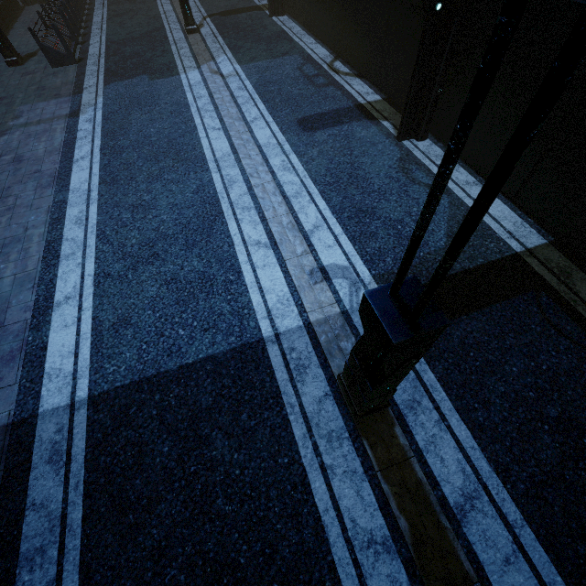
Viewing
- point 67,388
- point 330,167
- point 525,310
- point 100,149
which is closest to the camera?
point 67,388

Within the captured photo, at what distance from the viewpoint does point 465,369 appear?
441 cm

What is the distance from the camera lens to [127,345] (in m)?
4.93

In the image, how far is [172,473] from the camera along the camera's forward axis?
3859 mm

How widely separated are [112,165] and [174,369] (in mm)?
6454

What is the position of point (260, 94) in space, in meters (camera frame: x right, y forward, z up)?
(-1.08, 9.77, 6.61)

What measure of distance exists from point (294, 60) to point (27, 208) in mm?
10262

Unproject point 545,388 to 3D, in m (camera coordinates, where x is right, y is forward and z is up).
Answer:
(3.61, 4.20, -1.37)

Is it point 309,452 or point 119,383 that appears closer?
point 309,452

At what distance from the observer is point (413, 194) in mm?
6633

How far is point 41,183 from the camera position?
763 centimetres

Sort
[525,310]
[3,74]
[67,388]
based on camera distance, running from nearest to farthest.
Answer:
[67,388]
[525,310]
[3,74]

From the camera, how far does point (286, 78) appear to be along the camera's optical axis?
1038cm

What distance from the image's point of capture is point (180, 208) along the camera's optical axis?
6.80m

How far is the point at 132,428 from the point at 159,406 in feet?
1.43

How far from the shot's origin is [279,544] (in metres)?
3.41

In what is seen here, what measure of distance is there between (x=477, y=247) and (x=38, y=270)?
877 cm

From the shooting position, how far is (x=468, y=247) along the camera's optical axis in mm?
5699

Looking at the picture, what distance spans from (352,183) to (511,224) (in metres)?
3.40

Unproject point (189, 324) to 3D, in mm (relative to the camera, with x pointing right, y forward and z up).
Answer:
(-1788, 5086, -548)

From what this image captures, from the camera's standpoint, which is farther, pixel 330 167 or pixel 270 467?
pixel 330 167

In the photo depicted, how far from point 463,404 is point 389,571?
221 centimetres

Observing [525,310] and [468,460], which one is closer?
[468,460]
